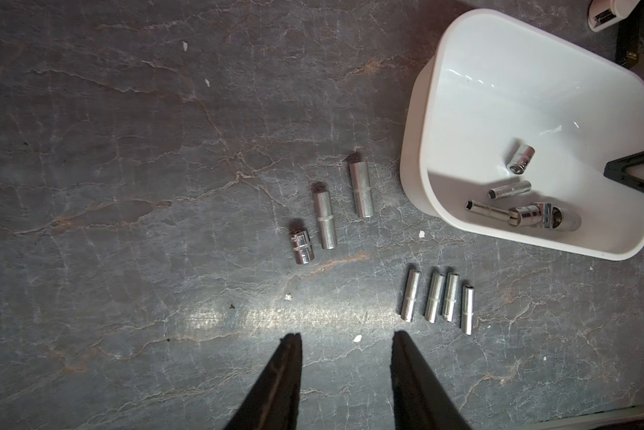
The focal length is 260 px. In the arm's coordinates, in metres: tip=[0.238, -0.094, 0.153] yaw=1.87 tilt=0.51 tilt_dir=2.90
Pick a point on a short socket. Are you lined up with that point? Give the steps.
Short socket: pixel (517, 164)
Where the gripper would land: (303, 256)
Offset right in the picture ≈ 0.230 m
Offset up in the picture ≈ 0.079 m
Picture right, in the arm's axes = (cos(yaw), sin(yaw)) = (cos(1.87), sin(1.87)) = (-0.295, 0.956)
Picture up, in the arm's axes = (-sin(yaw), cos(yaw)) = (-0.956, -0.295)
Move = offset right · picture right + offset up · picture up = 0.230 · (-0.295, 0.956) + 0.079 · (-0.956, -0.295) = (-0.143, 0.197) m
New position = tip + move = (0.238, -0.094) + (-0.143, 0.197) = (0.095, 0.103) m
Length of the move = √((-0.143)² + 0.197²) = 0.243 m
Lined up (within 0.02 m)? 0.243 ≥ 0.02, so no
